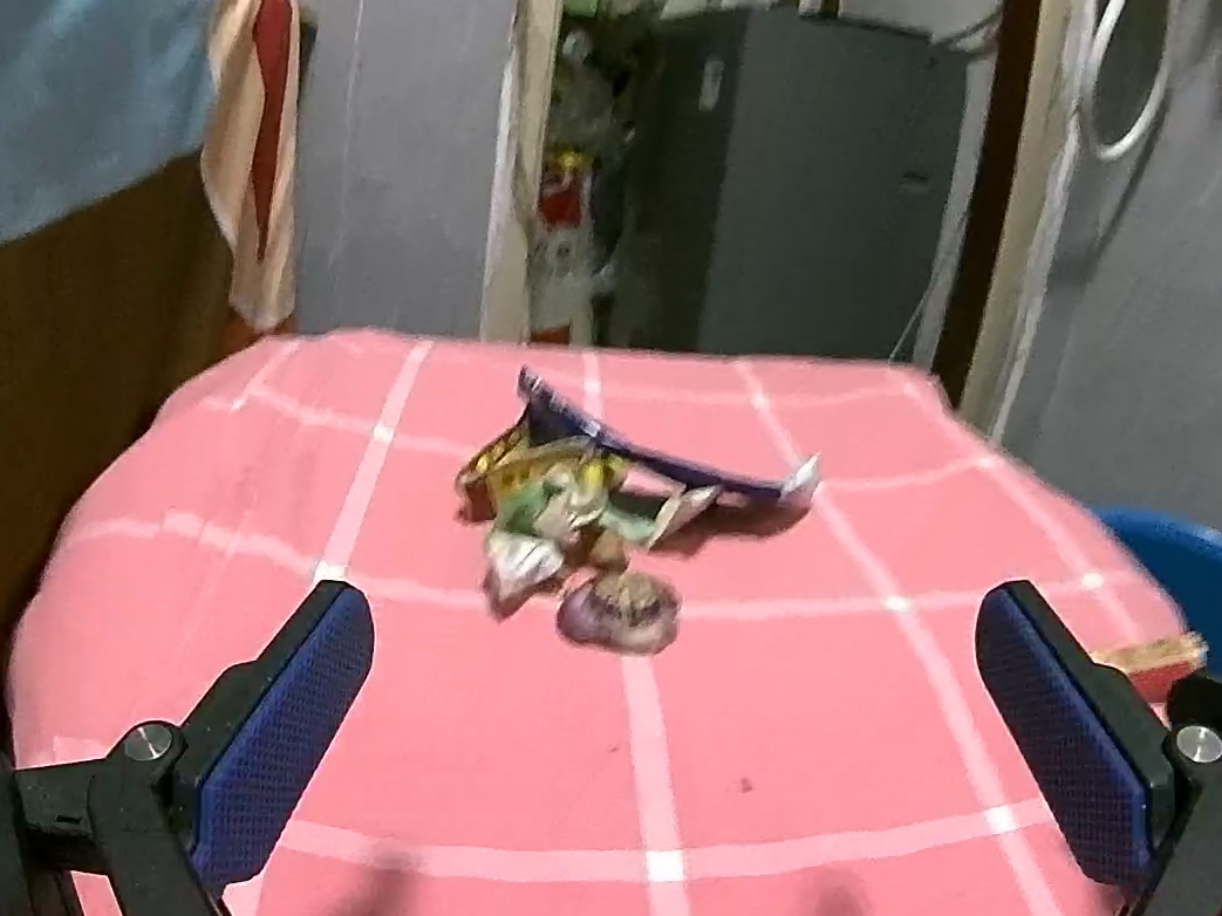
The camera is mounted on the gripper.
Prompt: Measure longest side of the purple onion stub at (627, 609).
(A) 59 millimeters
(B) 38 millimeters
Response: B

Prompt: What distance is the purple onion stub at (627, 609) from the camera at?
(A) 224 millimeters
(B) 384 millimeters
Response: A

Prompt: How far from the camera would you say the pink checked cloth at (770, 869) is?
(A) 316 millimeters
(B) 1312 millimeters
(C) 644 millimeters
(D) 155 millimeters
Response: D

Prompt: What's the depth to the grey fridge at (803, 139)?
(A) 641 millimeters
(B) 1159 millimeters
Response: B

